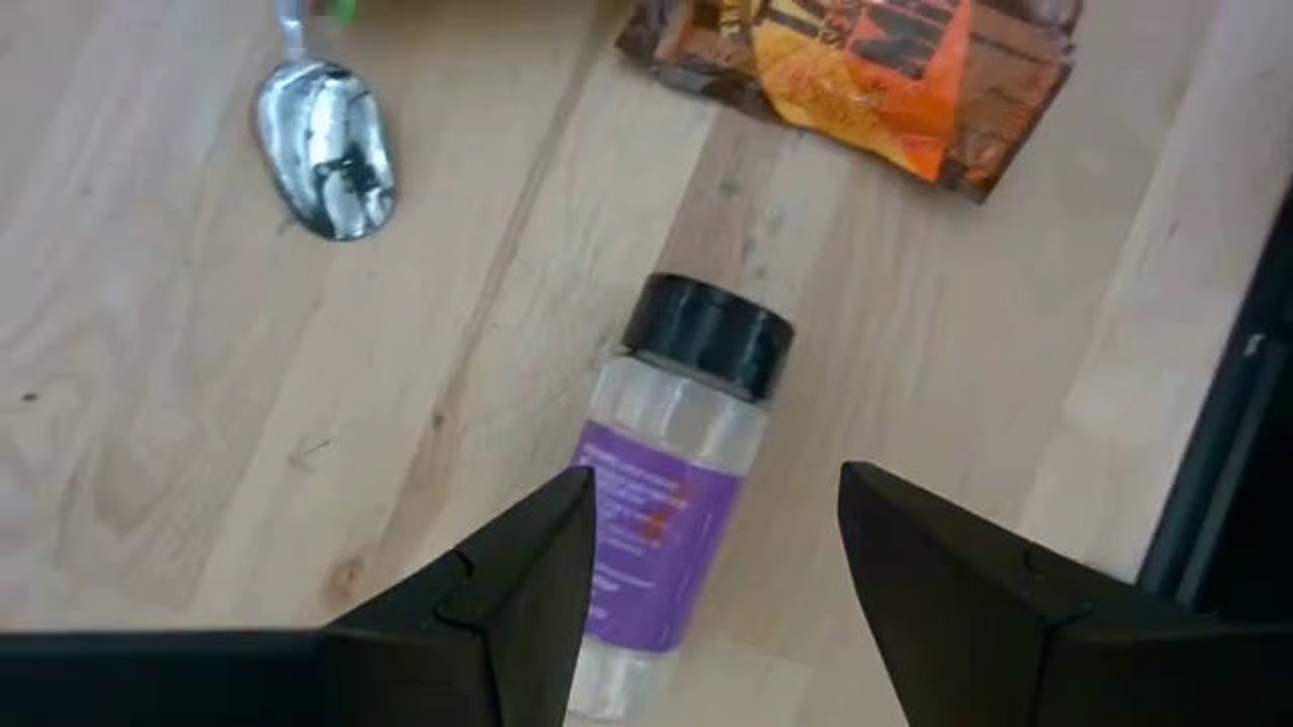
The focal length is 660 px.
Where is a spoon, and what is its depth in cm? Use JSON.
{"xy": [320, 132], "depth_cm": 19.3}
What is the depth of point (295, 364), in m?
0.20
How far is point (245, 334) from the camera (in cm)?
20.2
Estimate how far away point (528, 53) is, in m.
0.20
